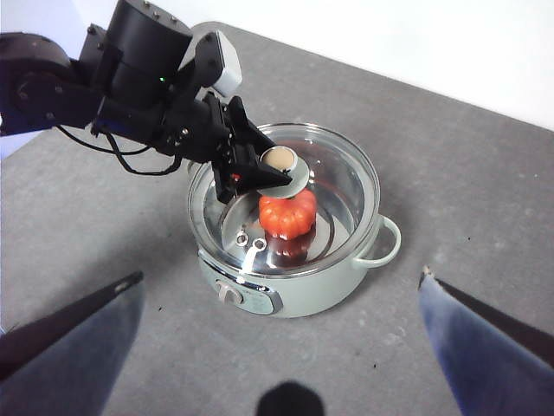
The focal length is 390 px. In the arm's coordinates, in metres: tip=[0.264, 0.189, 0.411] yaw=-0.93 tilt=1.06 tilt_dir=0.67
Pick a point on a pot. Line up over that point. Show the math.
Pot: pixel (299, 300)
Where the gripper would land: below the picture
Error right in the picture ≈ 0.008 m
Error up in the picture ≈ 0.144 m
Picture right, in the arm's axes = (cos(yaw), sin(yaw)) = (cos(-0.93), sin(-0.93)) = (0.598, -0.802)
Picture up, in the arm's axes = (-sin(yaw), cos(yaw)) = (0.802, 0.598)
Move = error right · picture right + error up · picture up = 0.008 · (0.598, -0.802) + 0.144 · (0.802, 0.598) = (0.120, 0.080) m
Target = tip + move = (0.264, 0.189) + (0.120, 0.080) = (0.384, 0.269) m
Length of the move = √(0.120² + 0.080²) = 0.144 m
Lined up before the move (within 0.02 m)? 0.144 ≥ 0.02, so no
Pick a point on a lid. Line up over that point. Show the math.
Lid: pixel (347, 186)
Where the gripper would land: below the picture
Error right in the picture ≈ 0.077 m
Error up in the picture ≈ 0.296 m
Picture right, in the arm's axes = (cos(yaw), sin(yaw)) = (cos(-0.93), sin(-0.93)) = (0.598, -0.802)
Picture up, in the arm's axes = (-sin(yaw), cos(yaw)) = (0.802, 0.598)
Move = error right · picture right + error up · picture up = 0.077 · (0.598, -0.802) + 0.296 · (0.802, 0.598) = (0.283, 0.115) m
Target = tip + move = (0.264, 0.189) + (0.283, 0.115) = (0.547, 0.304) m
Length of the move = √(0.283² + 0.115²) = 0.305 m
Lined up before the move (within 0.02 m)? 0.305 ≥ 0.02, so no
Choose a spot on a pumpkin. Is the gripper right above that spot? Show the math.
Pumpkin: pixel (287, 214)
Where the gripper would land: below the picture
Error right in the picture ≈ -0.005 m
Error up in the picture ≈ 0.247 m
Picture right, in the arm's axes = (cos(yaw), sin(yaw)) = (cos(-0.93), sin(-0.93)) = (0.598, -0.802)
Picture up, in the arm's axes = (-sin(yaw), cos(yaw)) = (0.802, 0.598)
Move = error right · picture right + error up · picture up = -0.005 · (0.598, -0.802) + 0.247 · (0.802, 0.598) = (0.195, 0.152) m
Target = tip + move = (0.264, 0.189) + (0.195, 0.152) = (0.459, 0.341) m
Length of the move = √(0.195² + 0.152²) = 0.247 m
Lined up (within 0.02 m)? 0.247 ≥ 0.02, so no
